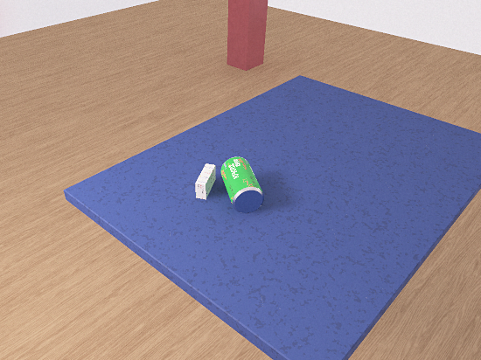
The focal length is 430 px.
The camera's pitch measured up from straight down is 55 degrees.
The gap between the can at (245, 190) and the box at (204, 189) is 1.5 centimetres.
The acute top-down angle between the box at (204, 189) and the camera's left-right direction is 77 degrees.
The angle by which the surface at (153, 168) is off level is 0 degrees.
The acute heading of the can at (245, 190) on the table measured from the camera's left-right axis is 76 degrees.
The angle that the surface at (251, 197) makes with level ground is 90 degrees.
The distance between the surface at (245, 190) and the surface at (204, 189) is 10.2 centimetres.
